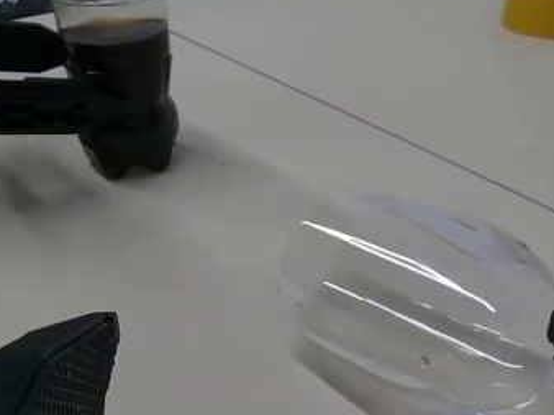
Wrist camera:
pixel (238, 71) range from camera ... 540 mm
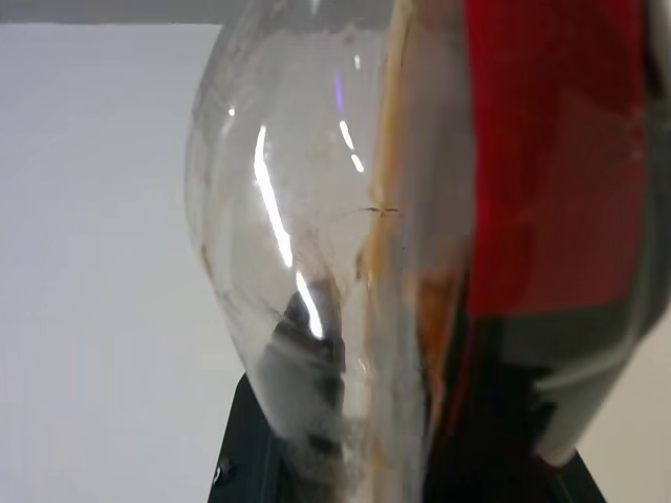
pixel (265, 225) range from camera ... 196 mm
